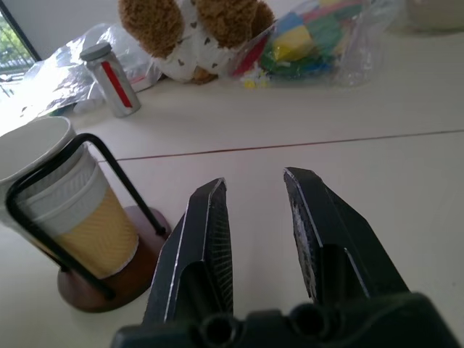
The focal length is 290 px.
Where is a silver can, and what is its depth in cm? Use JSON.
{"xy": [102, 63], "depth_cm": 43.7}
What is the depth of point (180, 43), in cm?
42.0
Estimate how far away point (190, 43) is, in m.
0.423
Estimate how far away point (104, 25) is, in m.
0.585
